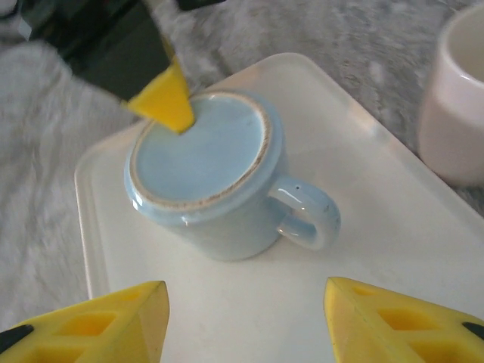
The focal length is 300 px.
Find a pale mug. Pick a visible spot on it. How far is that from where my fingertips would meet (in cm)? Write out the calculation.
Where the fingertips would meet: at (246, 293), depth ~ 9.3 cm
Pale mug: at (458, 106), depth ~ 15.8 cm
Ahead = object depth - fingertip depth = 15.8 - 9.3 = 6.5 cm
Right of the fingertips ~ 11.6 cm
Down from the fingertips ~ -7.6 cm
Straight-line distance = sqrt(ahead**2 + right**2 + down**2) = sqrt(6.5**2 + 11.6**2 + (-7.6)**2) = 15.3 cm
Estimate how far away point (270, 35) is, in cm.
36.7
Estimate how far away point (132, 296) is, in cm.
7.9
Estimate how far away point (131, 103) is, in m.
0.18
